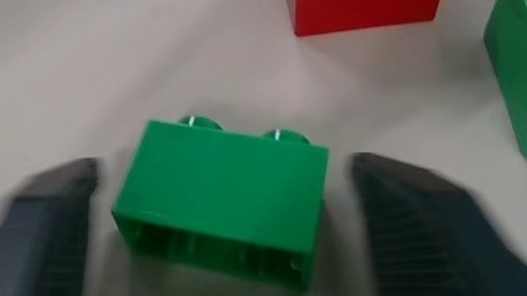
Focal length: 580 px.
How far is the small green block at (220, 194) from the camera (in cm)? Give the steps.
Physical span ≈ 3.1 cm
Endpoints: (126, 173), (319, 216)
Apparent span = sqrt((319 - 126)^2 + (216 - 173)^2) = 198 px
Distance = focal length * physical span / apparent span = 580 * 3.1 / 198 = 9.1 cm
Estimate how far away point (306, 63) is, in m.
0.124
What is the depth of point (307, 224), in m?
0.087
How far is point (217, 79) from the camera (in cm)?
12.4
